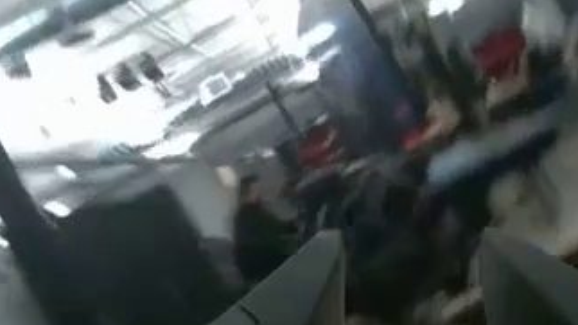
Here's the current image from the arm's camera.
lens-to-point at [112, 85] distance (m): 4.45
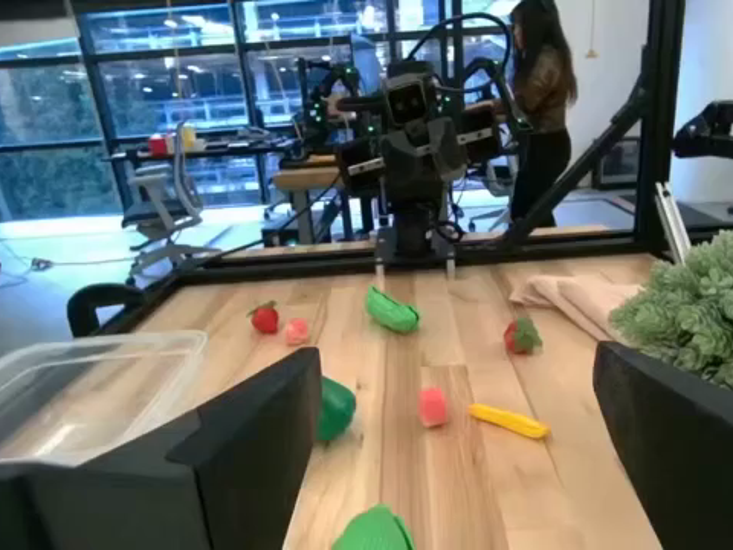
lens-to-point at [9, 196] distance (m): 4.54
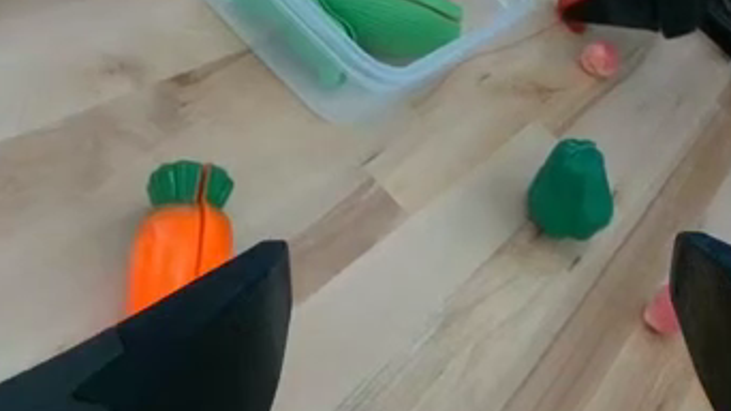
lens-to-point at [531, 82] distance (m): 0.49
